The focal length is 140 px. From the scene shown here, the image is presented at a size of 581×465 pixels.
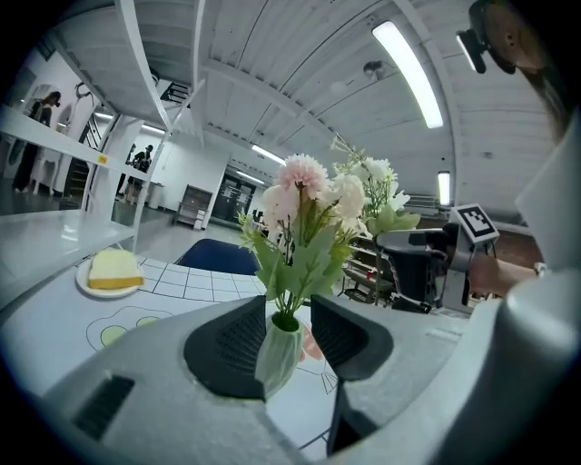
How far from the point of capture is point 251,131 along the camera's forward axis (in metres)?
2.860

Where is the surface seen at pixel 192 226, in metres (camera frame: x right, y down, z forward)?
(-3.223, -0.064, 3.955)

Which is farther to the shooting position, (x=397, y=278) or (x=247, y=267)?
(x=247, y=267)

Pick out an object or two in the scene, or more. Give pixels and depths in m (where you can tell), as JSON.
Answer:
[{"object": "pink blooms", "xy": [309, 194], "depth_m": 0.131}, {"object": "small pale green vase", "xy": [279, 351]}]

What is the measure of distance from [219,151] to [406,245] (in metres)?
5.184

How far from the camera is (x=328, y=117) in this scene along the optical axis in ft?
6.200

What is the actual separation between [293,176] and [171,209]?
5.165 meters

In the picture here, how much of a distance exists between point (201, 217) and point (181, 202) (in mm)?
855

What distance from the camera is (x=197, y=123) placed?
2336 mm

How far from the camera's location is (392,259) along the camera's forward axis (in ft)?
0.639

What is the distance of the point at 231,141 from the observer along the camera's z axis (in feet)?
10.369

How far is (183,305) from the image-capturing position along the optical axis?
22.1cm

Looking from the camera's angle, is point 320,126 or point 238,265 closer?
point 238,265

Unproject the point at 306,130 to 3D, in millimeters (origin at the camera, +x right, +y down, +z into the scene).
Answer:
(305, -1942, 2360)

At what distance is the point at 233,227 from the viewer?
16.732ft

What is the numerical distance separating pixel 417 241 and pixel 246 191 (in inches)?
207.82

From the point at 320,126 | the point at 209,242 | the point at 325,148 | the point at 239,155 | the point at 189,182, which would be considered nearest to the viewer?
the point at 209,242

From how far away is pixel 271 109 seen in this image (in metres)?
2.023
